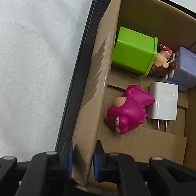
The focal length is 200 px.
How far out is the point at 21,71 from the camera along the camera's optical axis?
23.0 cm

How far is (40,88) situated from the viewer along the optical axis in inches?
9.05

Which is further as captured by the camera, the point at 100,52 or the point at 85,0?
the point at 85,0

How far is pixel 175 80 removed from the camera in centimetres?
25.2

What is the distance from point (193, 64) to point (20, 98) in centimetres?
22.7

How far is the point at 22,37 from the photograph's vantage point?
0.811 ft

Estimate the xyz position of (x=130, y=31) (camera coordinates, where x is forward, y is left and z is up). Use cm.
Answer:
(22.2, -4.0, 7.9)

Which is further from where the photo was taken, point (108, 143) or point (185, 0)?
point (185, 0)

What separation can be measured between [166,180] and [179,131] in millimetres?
197

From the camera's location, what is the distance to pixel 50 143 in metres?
0.212

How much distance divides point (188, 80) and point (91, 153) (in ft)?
0.597

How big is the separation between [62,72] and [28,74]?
4.4 cm

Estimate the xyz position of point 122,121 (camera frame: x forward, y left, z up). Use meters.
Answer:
(0.197, -0.025, -0.024)

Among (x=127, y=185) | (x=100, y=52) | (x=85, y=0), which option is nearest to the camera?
(x=127, y=185)

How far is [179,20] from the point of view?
213mm

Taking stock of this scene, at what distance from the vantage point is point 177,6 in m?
0.315

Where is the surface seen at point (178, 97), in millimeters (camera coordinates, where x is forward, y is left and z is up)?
(263, -116, 0)

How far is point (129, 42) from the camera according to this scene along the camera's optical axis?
215 millimetres

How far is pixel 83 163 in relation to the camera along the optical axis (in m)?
0.132

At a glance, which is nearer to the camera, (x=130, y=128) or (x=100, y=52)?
(x=100, y=52)

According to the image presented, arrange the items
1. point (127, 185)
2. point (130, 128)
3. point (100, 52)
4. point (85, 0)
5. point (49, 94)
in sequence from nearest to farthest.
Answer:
1. point (127, 185)
2. point (100, 52)
3. point (130, 128)
4. point (49, 94)
5. point (85, 0)

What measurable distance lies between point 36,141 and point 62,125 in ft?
0.122

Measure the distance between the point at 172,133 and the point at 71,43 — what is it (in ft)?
0.604
